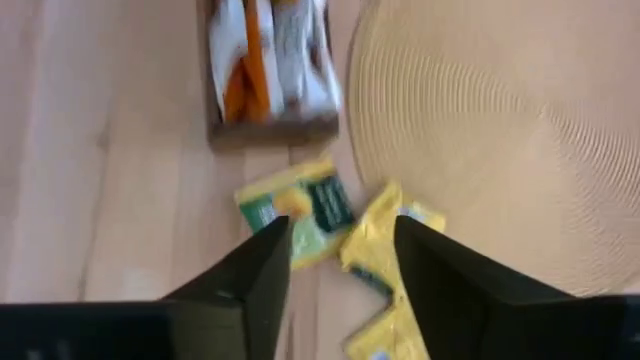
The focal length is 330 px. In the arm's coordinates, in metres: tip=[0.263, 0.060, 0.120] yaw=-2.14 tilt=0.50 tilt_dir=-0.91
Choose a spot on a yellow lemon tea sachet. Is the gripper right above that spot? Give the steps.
Yellow lemon tea sachet: pixel (301, 193)
Spot straight below the gripper: (299, 223)
Gap right in the image ≈ 0.000 m
Gap up in the image ≈ 0.022 m
Image right, in the arm's axes = (cos(yaw), sin(yaw)) = (cos(-2.14), sin(-2.14)) = (-0.539, -0.842)
Image up, in the arm's axes = (-sin(yaw), cos(yaw)) = (0.842, -0.539)
Move = gap right × image right + gap up × image up = 0.000 × (-0.539, -0.842) + 0.022 × (0.842, -0.539) = (0.019, -0.012) m
Target = tip + move = (0.263, 0.060) + (0.019, -0.012) = (0.282, 0.048) m
Distance to move = √(0.019² + (-0.012)²) = 0.022 m
Lined up (within 0.02 m)? 0.022 ≥ 0.02, so no
